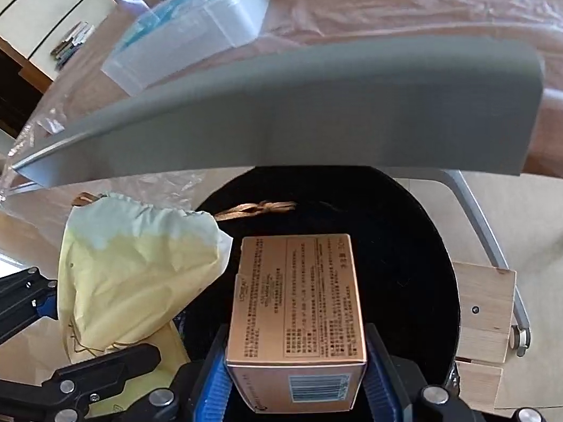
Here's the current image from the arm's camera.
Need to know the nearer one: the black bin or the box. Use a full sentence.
Of the black bin and the box, the shallower in depth is the box.
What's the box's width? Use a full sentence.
The width across the box works out to 42mm.
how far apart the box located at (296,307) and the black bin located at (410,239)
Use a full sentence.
The black bin lies at a distance from the box of about 107mm.
